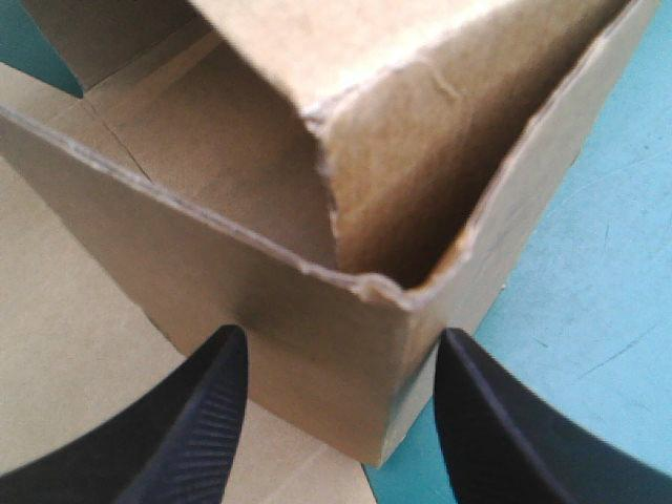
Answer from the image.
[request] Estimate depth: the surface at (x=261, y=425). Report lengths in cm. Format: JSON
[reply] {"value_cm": 24.5}
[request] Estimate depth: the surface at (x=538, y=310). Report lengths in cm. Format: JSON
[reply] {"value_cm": 24.9}
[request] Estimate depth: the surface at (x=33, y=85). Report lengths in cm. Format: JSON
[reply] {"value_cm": 35.2}
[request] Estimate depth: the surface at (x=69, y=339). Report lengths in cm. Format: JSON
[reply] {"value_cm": 27.5}
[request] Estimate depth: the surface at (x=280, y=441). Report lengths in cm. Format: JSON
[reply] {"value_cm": 24.1}
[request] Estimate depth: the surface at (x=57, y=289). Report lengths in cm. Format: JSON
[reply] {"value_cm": 28.8}
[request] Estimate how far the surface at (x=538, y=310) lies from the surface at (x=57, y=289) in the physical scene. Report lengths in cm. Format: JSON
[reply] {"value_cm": 25.3}
